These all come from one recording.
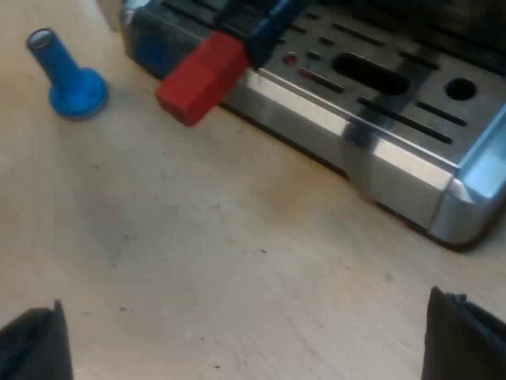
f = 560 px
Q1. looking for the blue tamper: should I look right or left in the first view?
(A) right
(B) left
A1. (B)

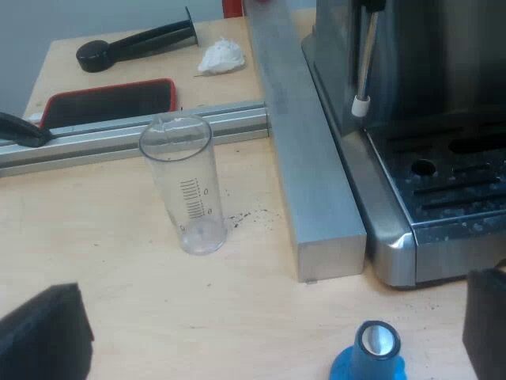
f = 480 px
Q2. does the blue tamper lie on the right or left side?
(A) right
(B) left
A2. (A)

